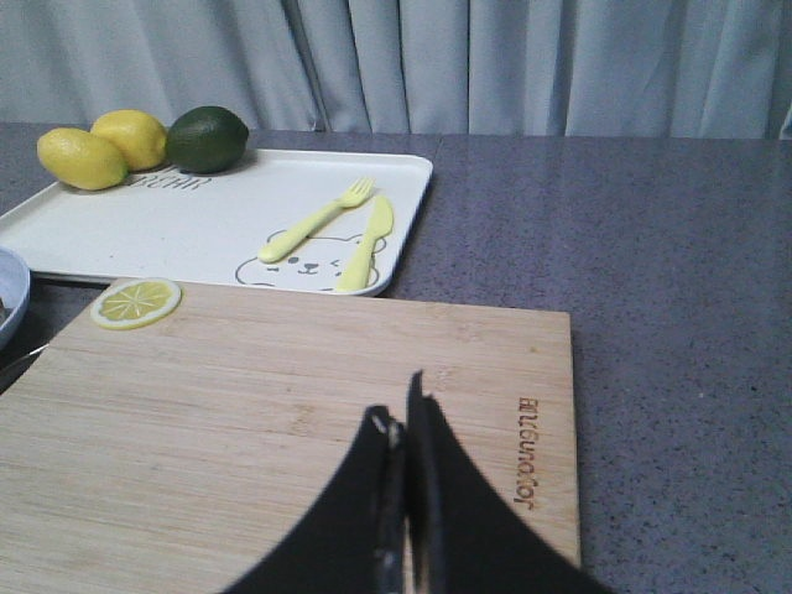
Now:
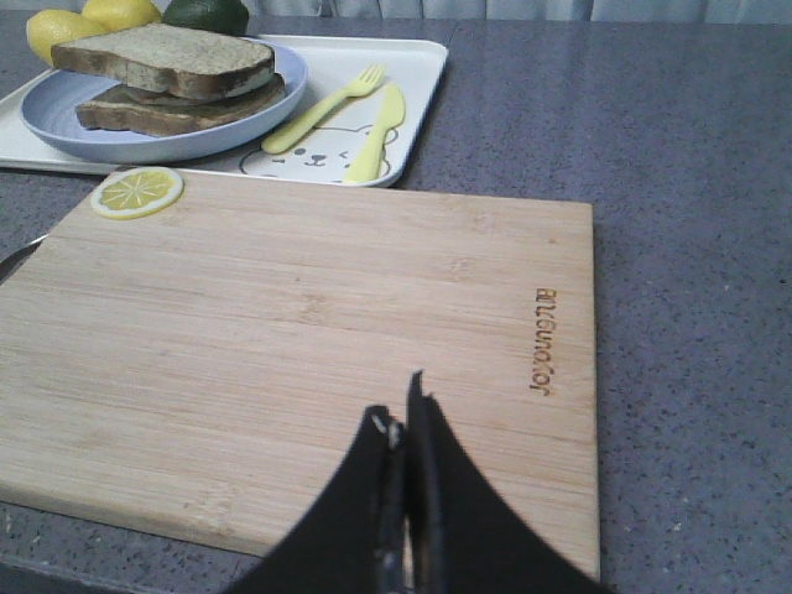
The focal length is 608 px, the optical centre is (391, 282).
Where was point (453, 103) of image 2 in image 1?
[438, 213]
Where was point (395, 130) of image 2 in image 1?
[384, 239]
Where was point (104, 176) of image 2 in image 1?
[105, 286]
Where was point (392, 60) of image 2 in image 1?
[381, 172]
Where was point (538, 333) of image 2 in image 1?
[522, 444]
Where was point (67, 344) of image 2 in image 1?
[60, 458]
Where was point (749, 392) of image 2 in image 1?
[727, 503]
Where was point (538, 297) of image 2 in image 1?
[521, 407]
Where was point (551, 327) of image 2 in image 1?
[533, 437]
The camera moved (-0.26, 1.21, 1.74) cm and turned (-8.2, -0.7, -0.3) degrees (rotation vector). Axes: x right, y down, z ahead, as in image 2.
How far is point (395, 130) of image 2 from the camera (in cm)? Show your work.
Same point in image 1: (384, 239)
Lens distortion: small
Without the rotation = (384, 239) rotated by (8.2, 0.7, 0.3) degrees = (392, 150)
Shift in y = 150 - 130 = 20 px
Pixels from centre = 150 - 282 = -132 px
Depth = (focal length * move down - pixels from centre * move ahead) / shift = (608 * 1.21 - (-132) * 1.74) / 20 = (735.68 - (-229.68)) / 20 = 965.36 / 20 = 48.3 cm
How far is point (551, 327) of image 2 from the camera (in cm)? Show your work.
Same point in image 1: (533, 437)
Lens distortion: small
Without the rotation = (533, 437) rotated by (8.2, 0.7, 0.3) degrees = (537, 348)
Shift in y = 348 - 327 = 21 px
Pixels from centre = 348 - 282 = 66 px
Depth = (focal length * move down - pixels from centre * move ahead) / shift = (608 * 1.21 - 66 * 1.74) / 21 = (735.68 - 114.84) / 21 = 620.84 / 21 = 29.6 cm
